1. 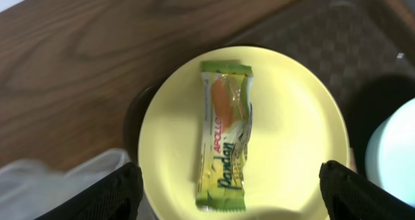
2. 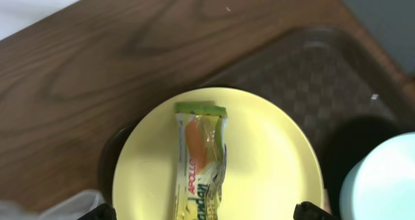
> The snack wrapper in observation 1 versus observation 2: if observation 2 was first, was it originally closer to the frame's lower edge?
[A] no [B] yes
B
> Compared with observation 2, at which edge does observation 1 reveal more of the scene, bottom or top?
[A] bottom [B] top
A
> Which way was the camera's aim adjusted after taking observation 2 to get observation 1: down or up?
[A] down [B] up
A
